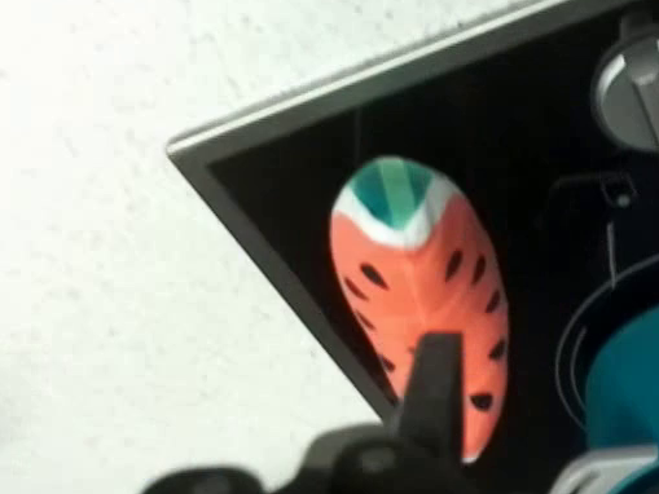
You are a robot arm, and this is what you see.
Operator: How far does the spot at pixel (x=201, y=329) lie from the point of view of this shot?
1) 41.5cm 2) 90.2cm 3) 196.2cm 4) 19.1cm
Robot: 1
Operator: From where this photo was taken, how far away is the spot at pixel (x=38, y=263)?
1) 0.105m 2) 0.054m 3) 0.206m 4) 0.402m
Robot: 4
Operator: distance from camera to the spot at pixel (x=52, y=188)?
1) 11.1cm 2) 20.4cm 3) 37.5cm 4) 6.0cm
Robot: 3
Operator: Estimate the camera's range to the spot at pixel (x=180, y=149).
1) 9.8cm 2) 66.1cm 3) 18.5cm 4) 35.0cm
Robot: 4
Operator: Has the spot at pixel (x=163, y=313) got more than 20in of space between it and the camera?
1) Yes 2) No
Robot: 2
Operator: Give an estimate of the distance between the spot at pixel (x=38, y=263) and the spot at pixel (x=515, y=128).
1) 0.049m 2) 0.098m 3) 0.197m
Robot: 3
